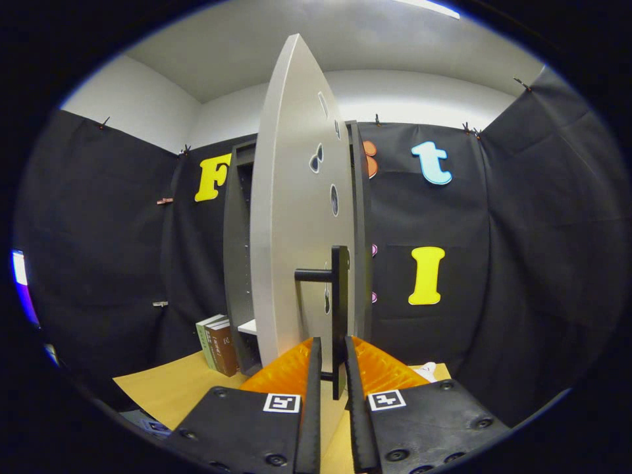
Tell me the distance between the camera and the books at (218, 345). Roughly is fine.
543 millimeters.
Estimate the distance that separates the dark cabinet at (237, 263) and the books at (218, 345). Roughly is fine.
324 millimeters.
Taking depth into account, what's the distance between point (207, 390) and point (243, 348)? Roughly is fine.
264 millimeters.
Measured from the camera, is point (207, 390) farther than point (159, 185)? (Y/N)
N.
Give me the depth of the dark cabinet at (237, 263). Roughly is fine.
532 millimeters.
